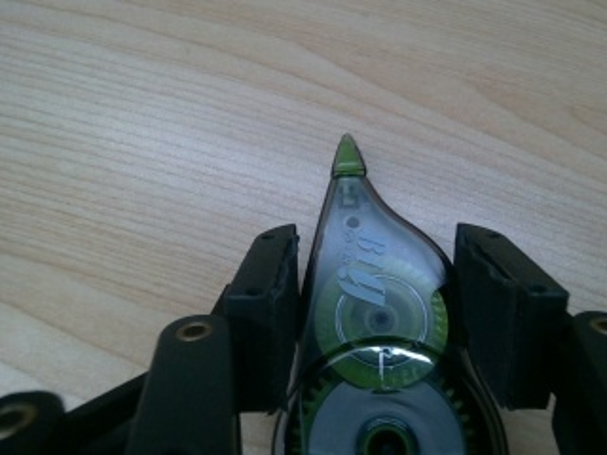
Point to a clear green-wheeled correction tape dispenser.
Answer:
[370,304]

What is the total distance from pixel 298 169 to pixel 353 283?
0.171ft

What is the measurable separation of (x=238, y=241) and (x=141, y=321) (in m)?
0.032

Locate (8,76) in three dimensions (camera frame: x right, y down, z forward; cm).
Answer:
(-9.8, -5.1, 14.7)

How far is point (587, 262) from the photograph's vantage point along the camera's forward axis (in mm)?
107

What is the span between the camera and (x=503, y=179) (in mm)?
118

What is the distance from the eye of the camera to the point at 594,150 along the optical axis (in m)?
0.119

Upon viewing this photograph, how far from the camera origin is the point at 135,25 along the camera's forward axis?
15.1 cm

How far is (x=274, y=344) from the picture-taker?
71 millimetres

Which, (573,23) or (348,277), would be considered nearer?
(348,277)

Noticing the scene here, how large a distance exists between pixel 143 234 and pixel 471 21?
130 millimetres

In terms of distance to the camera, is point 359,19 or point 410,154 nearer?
point 410,154

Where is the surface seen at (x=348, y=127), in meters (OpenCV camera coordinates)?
(0.014, -0.031, 0.129)

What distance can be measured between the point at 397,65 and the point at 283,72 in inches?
1.51

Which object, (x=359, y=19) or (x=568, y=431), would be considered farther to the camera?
(x=359, y=19)

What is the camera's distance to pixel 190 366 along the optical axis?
0.196 feet

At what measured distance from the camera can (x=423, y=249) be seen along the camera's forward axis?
8.6 cm

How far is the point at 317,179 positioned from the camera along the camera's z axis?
124mm
